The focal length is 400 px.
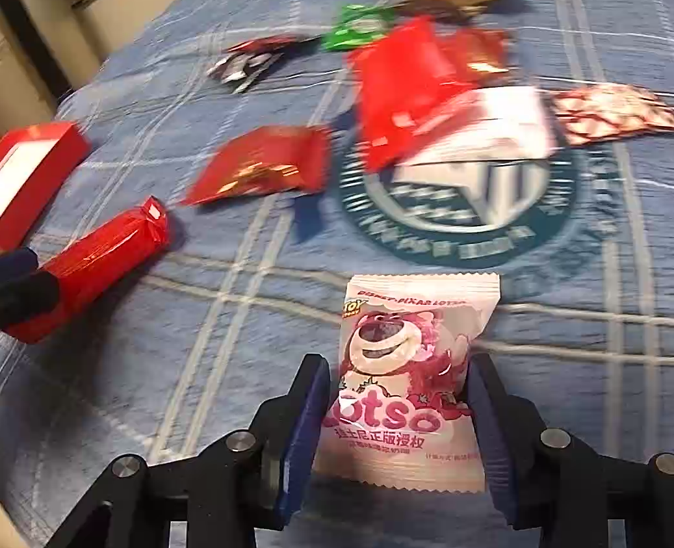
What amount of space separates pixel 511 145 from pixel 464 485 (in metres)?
0.140

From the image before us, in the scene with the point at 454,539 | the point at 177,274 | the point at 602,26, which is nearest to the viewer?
the point at 454,539

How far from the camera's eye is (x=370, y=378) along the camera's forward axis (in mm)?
110

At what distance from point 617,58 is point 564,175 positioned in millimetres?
137

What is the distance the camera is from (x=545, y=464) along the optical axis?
66mm

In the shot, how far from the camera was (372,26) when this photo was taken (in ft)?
0.824

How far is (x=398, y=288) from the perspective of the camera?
0.131 metres

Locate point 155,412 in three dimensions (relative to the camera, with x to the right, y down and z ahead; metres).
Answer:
(-0.076, 0.056, 0.146)

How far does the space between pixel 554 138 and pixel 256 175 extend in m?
0.148

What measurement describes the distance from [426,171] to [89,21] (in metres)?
2.341

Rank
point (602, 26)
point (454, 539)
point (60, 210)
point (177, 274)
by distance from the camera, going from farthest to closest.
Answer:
point (60, 210), point (602, 26), point (177, 274), point (454, 539)

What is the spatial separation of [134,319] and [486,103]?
0.648ft

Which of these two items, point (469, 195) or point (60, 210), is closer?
point (469, 195)

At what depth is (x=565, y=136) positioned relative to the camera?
168 mm

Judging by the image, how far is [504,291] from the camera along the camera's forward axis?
5.35 inches

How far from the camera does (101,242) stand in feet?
0.578

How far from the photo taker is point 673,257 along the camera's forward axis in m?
0.119

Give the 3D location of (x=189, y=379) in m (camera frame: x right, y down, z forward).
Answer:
(-0.061, 0.042, 0.151)

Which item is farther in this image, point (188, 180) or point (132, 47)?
point (132, 47)

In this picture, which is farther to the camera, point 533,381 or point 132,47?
point 132,47

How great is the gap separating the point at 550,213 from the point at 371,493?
128 mm

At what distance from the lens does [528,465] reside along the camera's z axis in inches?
2.61

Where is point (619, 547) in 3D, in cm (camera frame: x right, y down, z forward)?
(8.1, 8.5, 7.6)
